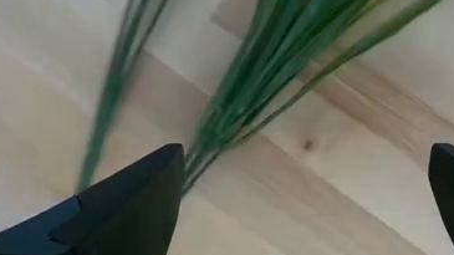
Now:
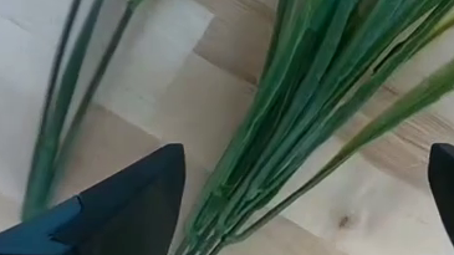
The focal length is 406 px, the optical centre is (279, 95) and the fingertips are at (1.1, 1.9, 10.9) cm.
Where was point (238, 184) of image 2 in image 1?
[230, 103]
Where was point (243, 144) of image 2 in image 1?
[234, 75]
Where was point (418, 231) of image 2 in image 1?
[362, 157]
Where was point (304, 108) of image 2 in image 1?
[274, 53]
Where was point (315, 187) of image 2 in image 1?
[284, 112]
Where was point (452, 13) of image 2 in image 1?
out of view
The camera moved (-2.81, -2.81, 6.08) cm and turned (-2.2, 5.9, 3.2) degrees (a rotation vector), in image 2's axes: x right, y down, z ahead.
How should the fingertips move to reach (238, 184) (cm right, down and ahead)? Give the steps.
Same point in image 1: (230, 103)
Lens distortion: small
Corrected for the turn = (230, 103) rotated by (2.2, -5.9, -3.2) degrees = (187, 91)
Disparity in y = 91 - 184 = -93 px
Pixels from centre = 91 - 95 = -4 px
Depth = (focal length * move down - pixels from centre * move ahead) / disparity = (406 * (-2.81) - (-4) * 6.08) / (-93) = (-1140.86 - (-24.32)) / (-93) = -1116.54 / (-93) = 12.0 cm
Right of the camera = (x - centre x) * depth / focal length = (238 - 279) * 12.0 / 406 = -1.2 cm
Down from the camera = (y - centre y) * depth / focal length = (184 - 95) * 12.0 / 406 = 2.6 cm
From the fingertips = (right, down, depth) - fingertips = (-1.2, 2.6, 12.0) - (1.1, 1.9, 10.9) = (-2.3, 0.7, 1.1) cm
Would closing now pinch that exact spot? maybe
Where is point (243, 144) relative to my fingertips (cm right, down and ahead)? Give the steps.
Same point in image 1: (234, 75)
Lens distortion: small
Corrected for the turn = (234, 75) rotated by (2.2, -5.9, -3.2) degrees = (189, 63)
Disparity in y = 63 - 144 = -81 px
Pixels from centre = 63 - 95 = -32 px
Depth = (focal length * move down - pixels from centre * move ahead) / disparity = (406 * (-2.81) - (-32) * 6.08) / (-81) = (-1140.86 - (-194.56)) / (-81) = -946.3 / (-81) = 11.7 cm
Right of the camera = (x - centre x) * depth / focal length = (243 - 279) * 11.7 / 406 = -1.0 cm
Down from the camera = (y - centre y) * depth / focal length = (144 - 95) * 11.7 / 406 = 1.4 cm
From the fingertips = (right, down, depth) - fingertips = (-1.0, 1.4, 11.7) - (1.1, 1.9, 10.9) = (-2.1, -0.5, 0.8) cm
Would closing now pinch that exact spot? maybe
